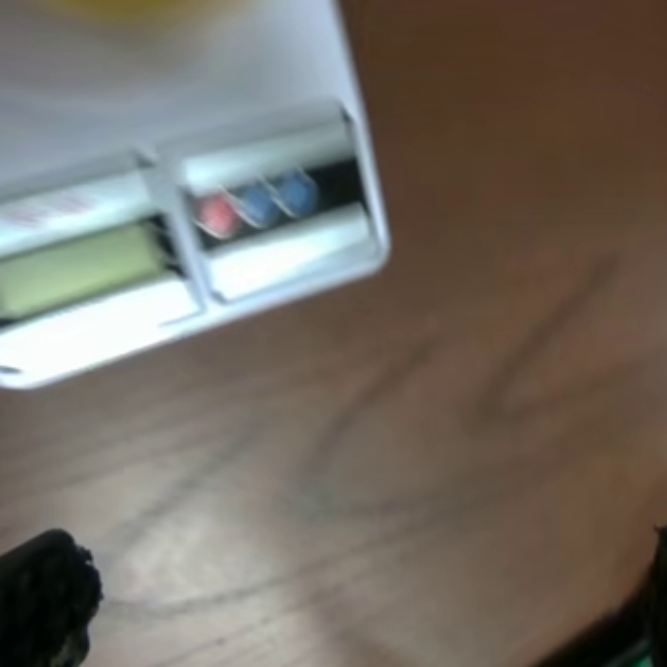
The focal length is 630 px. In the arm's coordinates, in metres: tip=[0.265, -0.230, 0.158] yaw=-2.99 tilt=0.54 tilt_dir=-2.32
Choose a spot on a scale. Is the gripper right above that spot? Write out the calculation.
Scale: pixel (121, 170)
Where the gripper would land: (191, 381)
Offset right in the image: about -0.024 m
Offset up in the image: about 0.075 m
Image right, in the arm's axes = (cos(yaw), sin(yaw)) = (cos(-2.99), sin(-2.99)) = (-0.989, -0.151)
Image up, in the arm's axes = (-sin(yaw), cos(yaw)) = (0.151, -0.989)
Move = offset right * image right + offset up * image up = -0.024 * (-0.989, -0.151) + 0.075 * (0.151, -0.989) = (0.035, -0.071) m
Target = tip + move = (0.265, -0.230) + (0.035, -0.071) = (0.300, -0.301) m
Distance to move = sqrt(0.035^2 + (-0.071)^2) = 0.079 m
Lined up (within 0.02 m)? 0.079 >= 0.02, so no
